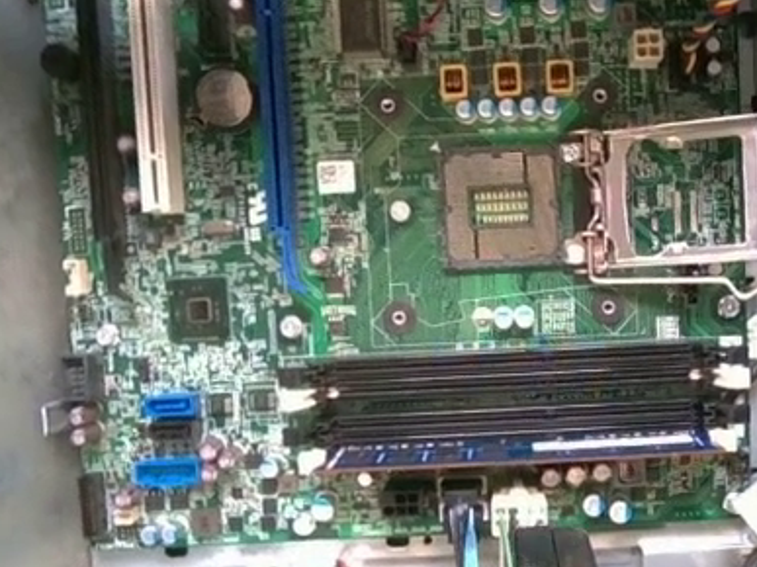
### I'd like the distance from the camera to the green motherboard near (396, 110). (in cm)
27 cm

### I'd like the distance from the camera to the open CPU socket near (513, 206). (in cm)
27 cm

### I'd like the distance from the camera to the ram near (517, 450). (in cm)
26 cm

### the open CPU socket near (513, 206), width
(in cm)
4 cm

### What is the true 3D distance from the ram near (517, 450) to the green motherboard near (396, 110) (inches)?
5 in

